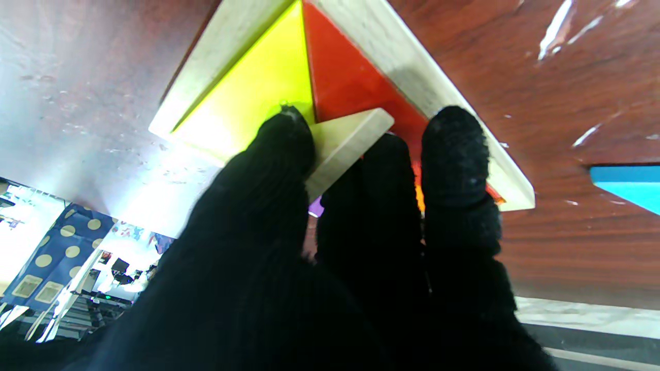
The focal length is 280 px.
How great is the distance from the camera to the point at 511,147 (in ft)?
0.408

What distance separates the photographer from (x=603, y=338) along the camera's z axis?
320mm

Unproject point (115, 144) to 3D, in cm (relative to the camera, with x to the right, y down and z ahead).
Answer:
(-15.9, -2.7, 20.4)

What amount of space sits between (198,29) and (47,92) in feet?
0.452

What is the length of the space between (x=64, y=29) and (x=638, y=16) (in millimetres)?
199

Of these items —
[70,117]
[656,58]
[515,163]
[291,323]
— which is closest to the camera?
[291,323]

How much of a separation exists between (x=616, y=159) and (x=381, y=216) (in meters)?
0.102

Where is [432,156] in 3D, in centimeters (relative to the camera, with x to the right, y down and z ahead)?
(3.3, -0.8, 9.4)

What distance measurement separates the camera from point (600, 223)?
0.159 meters

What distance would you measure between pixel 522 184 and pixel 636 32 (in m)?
0.080

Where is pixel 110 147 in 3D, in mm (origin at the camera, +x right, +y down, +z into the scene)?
(-169, -26, 212)

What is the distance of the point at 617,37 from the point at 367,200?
0.086 metres

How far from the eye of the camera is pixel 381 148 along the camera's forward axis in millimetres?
110

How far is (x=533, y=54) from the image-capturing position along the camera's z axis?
0.085 m

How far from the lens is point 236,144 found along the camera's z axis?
0.503ft

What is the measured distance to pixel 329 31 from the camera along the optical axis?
85mm

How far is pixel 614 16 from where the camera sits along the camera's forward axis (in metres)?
0.071

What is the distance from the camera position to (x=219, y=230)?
68mm

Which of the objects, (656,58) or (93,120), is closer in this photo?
(656,58)

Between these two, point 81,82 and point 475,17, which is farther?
point 81,82

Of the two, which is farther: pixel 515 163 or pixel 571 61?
pixel 515 163

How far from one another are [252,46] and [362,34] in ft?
0.124

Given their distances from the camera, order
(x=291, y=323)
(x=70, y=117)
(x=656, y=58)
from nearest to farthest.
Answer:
1. (x=291, y=323)
2. (x=656, y=58)
3. (x=70, y=117)
